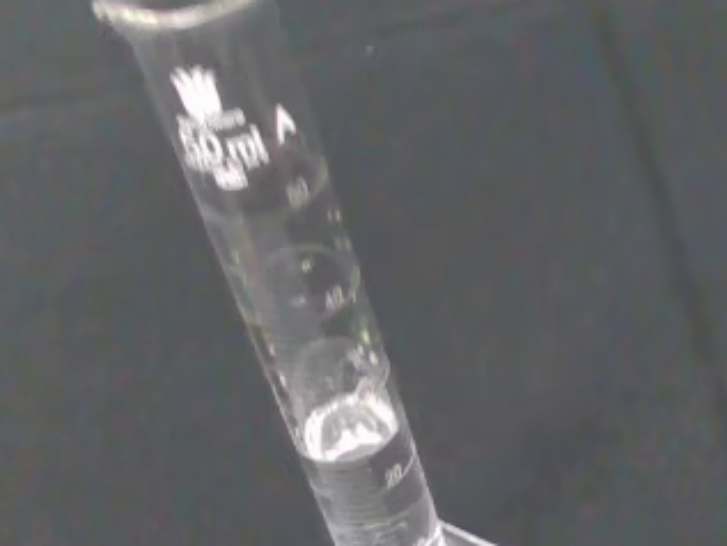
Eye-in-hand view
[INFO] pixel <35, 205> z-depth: 55.2 cm
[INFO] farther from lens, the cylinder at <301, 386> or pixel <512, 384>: pixel <512, 384>
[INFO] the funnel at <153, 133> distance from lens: not visible
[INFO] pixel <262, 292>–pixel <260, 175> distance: 3.0 cm
